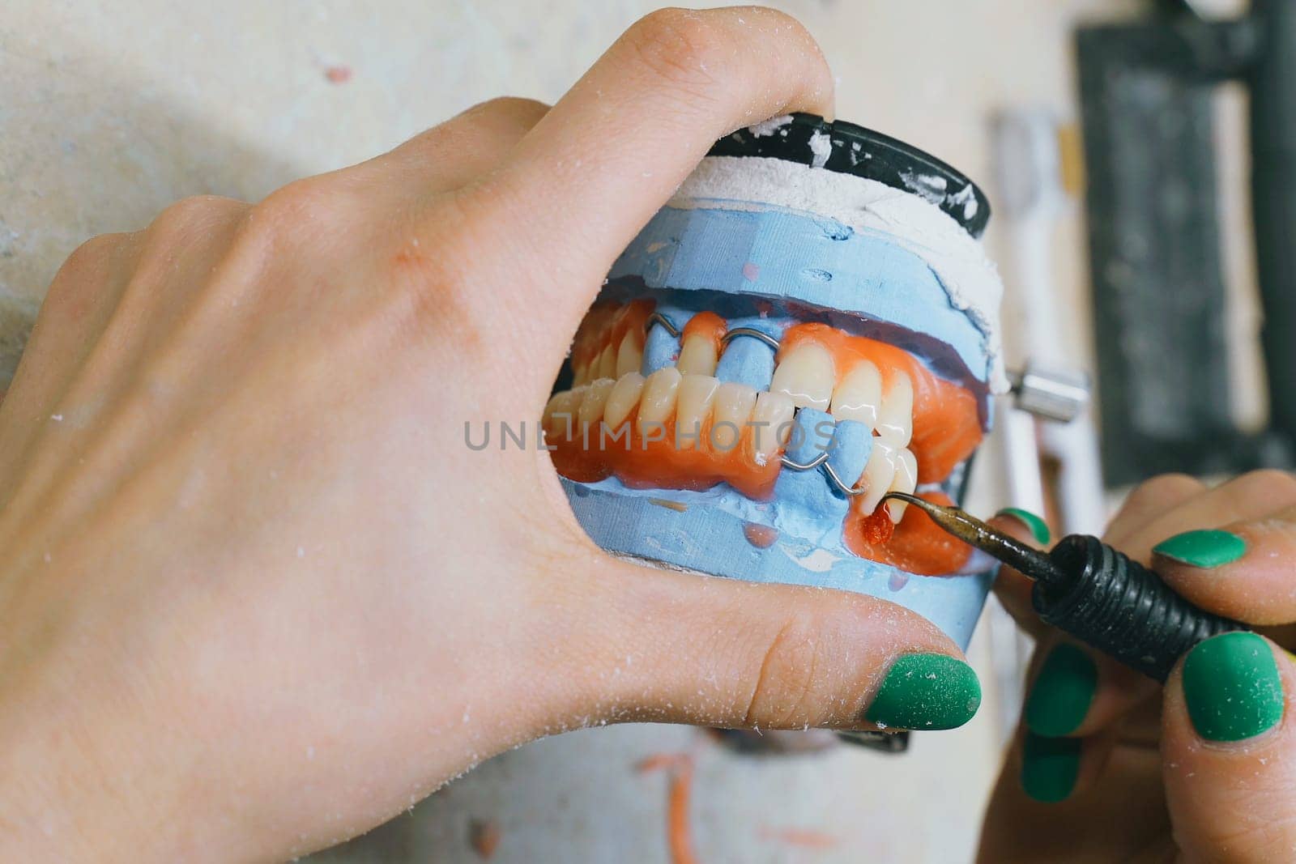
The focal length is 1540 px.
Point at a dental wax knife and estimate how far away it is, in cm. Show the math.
Position in the image: (1094, 593)
Endpoints: (889, 492), (1244, 627)
Span in pixels = sqrt((1244 - 889)^2 + (627 - 492)^2) = 380 px
Real span ≈ 5.7 cm
Depth = focal length * real span / span in pixels = 1540 * 5.7 / 380 = 23.1 cm
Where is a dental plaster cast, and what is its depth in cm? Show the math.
Position in the image: (788, 382)
Endpoints: (726, 572), (866, 142)
Span in pixels = sqrt((866 - 726)^2 + (572 - 142)^2) = 452 px
Real span ≈ 6.5 cm
Depth = focal length * real span / span in pixels = 1540 * 6.5 / 452 = 22.1 cm
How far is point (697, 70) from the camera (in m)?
0.199
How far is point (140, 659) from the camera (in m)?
0.174
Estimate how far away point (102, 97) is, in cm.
25.8
